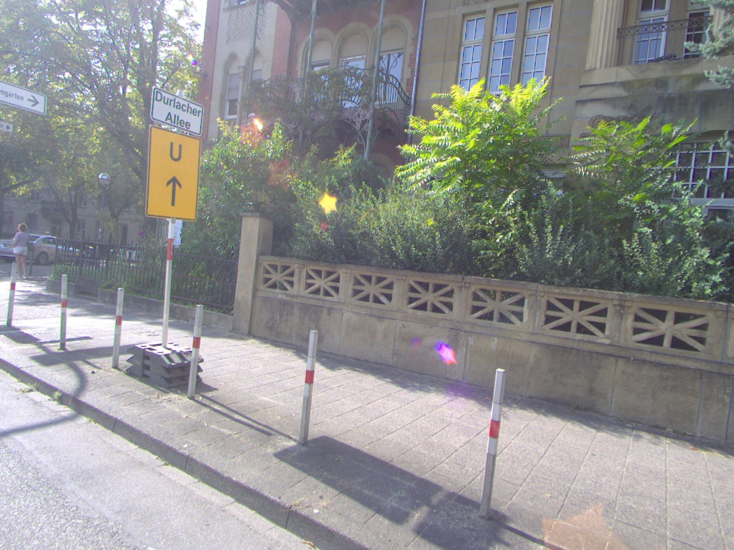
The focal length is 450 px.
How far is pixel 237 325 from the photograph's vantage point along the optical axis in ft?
26.0

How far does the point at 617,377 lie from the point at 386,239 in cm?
343

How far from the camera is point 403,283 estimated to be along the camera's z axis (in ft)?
21.2

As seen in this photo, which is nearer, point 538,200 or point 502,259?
point 502,259

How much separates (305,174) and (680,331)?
19.3 ft

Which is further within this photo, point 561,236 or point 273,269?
point 273,269

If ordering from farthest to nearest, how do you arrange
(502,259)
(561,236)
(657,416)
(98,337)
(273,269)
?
(273,269)
(98,337)
(502,259)
(561,236)
(657,416)

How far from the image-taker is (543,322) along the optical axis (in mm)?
5555

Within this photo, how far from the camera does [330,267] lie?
7.08 meters

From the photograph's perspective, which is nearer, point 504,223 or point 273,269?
point 504,223

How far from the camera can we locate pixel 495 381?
5719mm

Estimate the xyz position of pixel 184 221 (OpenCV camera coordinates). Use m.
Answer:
(-2.03, -0.57, 5.07)

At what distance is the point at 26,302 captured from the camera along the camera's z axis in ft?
30.7

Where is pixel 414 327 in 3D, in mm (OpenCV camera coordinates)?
(666, 707, 6338)

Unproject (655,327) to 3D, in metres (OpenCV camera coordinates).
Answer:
(3.18, 0.56, 4.97)

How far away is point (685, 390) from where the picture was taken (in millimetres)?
4752

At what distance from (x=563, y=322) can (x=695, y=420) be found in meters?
1.59

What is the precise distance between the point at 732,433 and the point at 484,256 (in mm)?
3264

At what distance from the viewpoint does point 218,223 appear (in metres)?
8.56

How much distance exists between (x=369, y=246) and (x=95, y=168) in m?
36.2

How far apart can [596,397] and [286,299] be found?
4.69 m

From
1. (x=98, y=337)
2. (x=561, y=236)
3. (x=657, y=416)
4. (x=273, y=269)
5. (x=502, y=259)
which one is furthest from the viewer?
(x=273, y=269)

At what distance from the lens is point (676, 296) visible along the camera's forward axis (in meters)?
4.96
